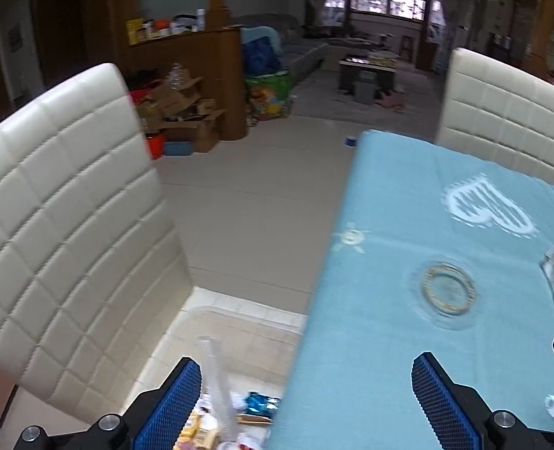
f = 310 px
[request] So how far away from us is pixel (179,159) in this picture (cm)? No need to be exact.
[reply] 208 cm
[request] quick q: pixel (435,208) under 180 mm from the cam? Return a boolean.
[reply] false
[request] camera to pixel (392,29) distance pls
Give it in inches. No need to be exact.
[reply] 178 in
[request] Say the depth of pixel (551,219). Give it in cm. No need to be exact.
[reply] 36 cm
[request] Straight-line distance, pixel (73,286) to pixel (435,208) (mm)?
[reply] 503 mm
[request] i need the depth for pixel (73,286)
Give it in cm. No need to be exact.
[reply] 36 cm
